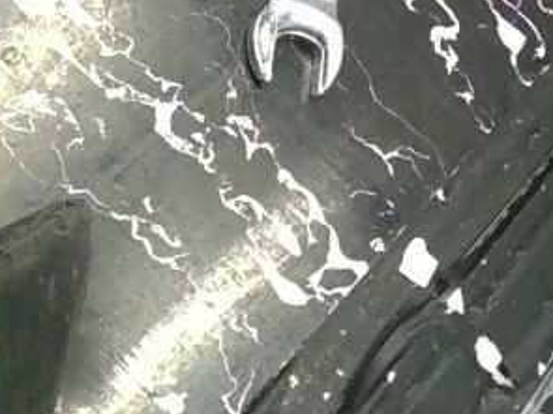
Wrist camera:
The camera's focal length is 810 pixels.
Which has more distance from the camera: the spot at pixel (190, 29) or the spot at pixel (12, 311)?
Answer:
The spot at pixel (190, 29)
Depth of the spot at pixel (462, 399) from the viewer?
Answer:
371 mm
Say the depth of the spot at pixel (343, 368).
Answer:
357 mm
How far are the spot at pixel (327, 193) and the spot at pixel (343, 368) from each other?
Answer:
75 mm
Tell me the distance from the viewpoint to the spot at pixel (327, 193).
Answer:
354 mm
